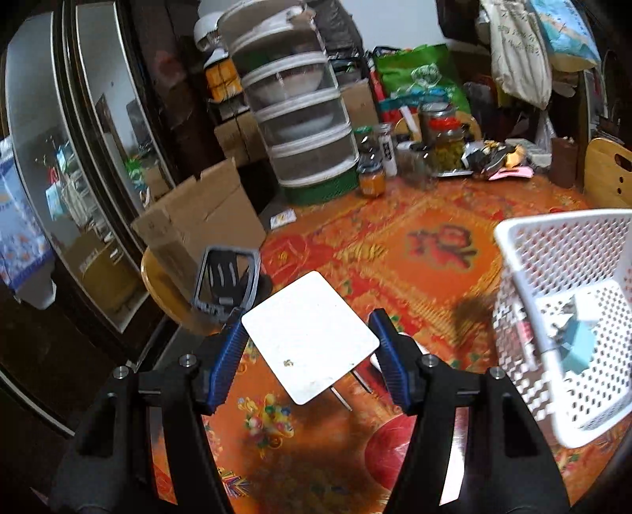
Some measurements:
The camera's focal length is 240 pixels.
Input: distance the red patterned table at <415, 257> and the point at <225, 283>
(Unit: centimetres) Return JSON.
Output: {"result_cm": 30.5}
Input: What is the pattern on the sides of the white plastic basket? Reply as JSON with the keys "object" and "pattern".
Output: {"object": "white plastic basket", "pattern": "rows of small holes"}
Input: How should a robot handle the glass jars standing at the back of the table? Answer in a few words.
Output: Grip gently and keep upright.
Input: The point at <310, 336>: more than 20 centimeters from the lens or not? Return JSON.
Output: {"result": false}
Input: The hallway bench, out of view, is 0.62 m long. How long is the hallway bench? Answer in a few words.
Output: 0.62 m long
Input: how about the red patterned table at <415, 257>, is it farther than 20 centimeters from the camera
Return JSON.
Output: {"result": true}
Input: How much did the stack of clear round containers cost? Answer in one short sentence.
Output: I can't tell the price of the containers from a photo.
